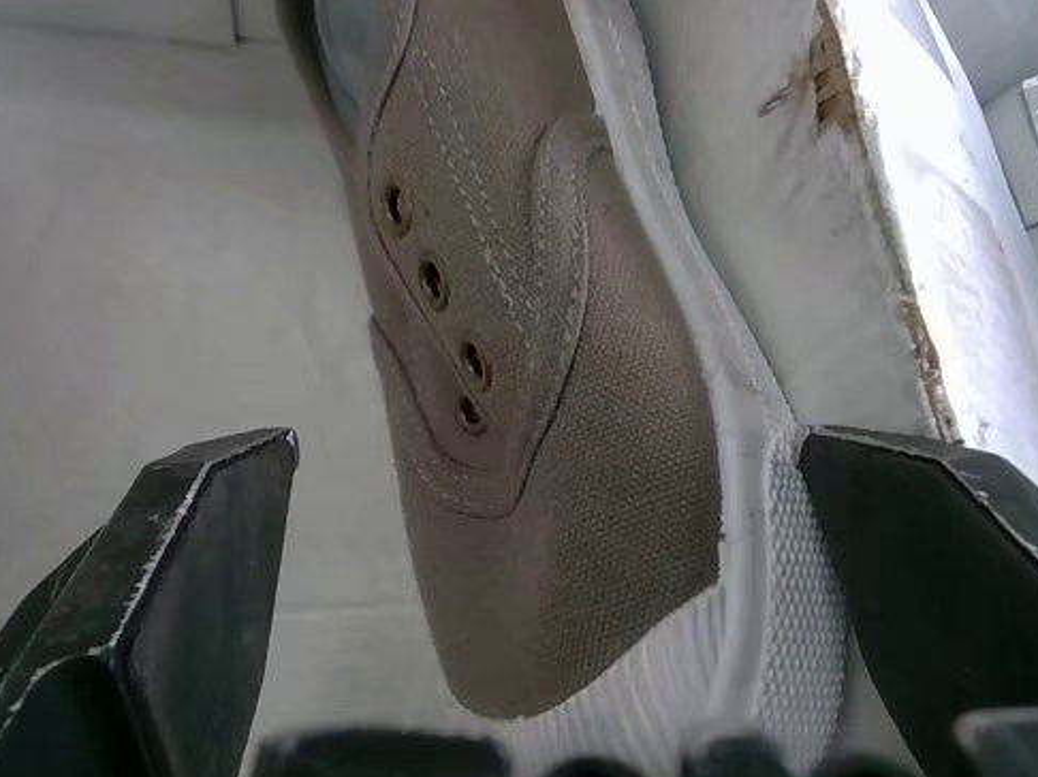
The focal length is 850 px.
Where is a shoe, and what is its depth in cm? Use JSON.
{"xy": [624, 573], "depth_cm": 9.5}
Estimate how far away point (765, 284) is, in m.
0.111
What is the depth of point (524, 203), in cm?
11.1
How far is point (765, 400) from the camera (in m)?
0.100
